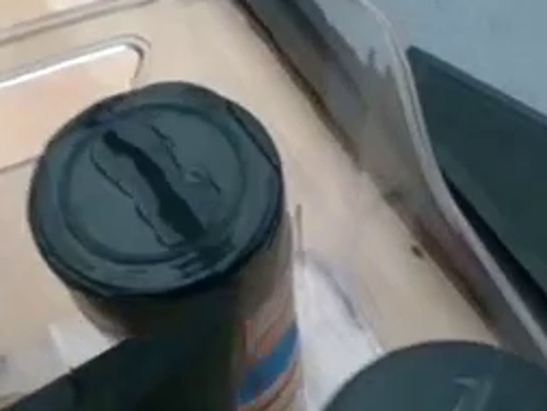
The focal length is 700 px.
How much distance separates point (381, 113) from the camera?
0.245 metres

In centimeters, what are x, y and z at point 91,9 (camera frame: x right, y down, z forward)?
(-7.3, -8.0, 29.5)

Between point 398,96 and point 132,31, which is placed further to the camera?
point 132,31

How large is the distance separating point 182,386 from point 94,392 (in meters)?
0.011

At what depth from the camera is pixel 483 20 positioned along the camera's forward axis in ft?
4.601

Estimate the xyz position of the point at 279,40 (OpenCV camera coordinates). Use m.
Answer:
(0.003, -0.065, 0.275)

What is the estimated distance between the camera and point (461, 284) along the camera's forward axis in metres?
0.222

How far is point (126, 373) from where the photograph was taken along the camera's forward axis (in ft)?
0.254

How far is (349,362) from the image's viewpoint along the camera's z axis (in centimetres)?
21.3

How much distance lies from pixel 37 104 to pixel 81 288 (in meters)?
0.174

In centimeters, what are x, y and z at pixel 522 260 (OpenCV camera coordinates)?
(7.7, 1.7, 20.7)

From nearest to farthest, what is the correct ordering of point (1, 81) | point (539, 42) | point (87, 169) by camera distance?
point (87, 169), point (1, 81), point (539, 42)

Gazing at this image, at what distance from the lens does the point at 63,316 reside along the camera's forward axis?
228mm

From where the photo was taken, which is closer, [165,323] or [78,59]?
[165,323]

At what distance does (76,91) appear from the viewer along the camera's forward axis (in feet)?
0.898

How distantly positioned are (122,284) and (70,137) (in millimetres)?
30

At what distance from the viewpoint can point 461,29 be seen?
1389 mm

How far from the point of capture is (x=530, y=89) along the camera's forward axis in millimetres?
1303

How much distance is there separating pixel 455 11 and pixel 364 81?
1.267 m

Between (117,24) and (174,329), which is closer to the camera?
(174,329)

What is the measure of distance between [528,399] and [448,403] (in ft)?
0.036

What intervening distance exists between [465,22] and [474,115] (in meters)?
0.824

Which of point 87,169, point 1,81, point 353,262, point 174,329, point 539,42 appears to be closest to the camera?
point 174,329
